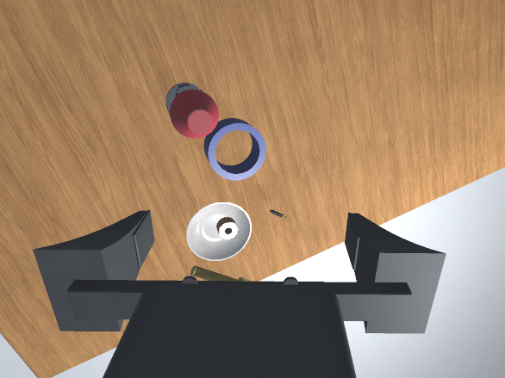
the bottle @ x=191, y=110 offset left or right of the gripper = 88 millimetres left.
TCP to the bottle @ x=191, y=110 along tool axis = 275 millimetres.
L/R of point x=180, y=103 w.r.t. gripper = Left.
